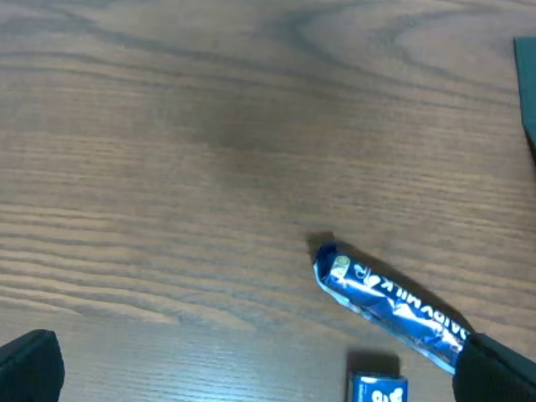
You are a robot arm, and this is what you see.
As viewed by the camera, the blue Oreo pack seen at (377, 390) sits, relative to the gripper fingers, on the right.
The blue Oreo pack seen at (377, 390) is the target; the vertical direction the dark blue snack pack seen at (377, 296) needs to travel in the image is down.
For the dark blue snack pack seen at (377, 296) to line up with the gripper, a person would need to move it in this view to the left.
